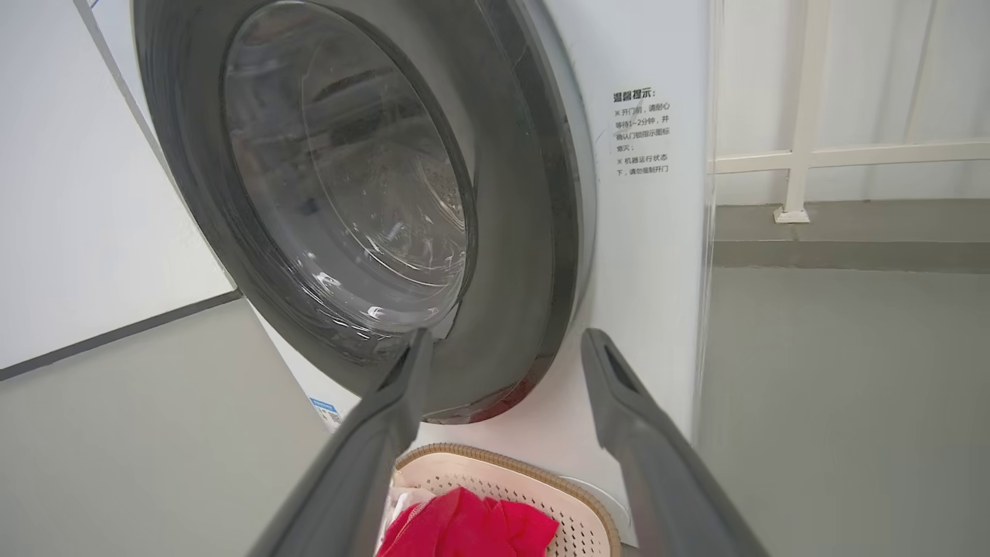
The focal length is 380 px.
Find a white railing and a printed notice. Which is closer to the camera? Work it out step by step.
White railing: at (806, 157), depth: about 91.4 cm
Printed notice: at (644, 122), depth: about 21.6 cm
Comparison: 21.6 < 91.4
Answer: printed notice
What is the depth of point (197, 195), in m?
0.410
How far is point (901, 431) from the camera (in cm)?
52.9
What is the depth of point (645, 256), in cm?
25.7
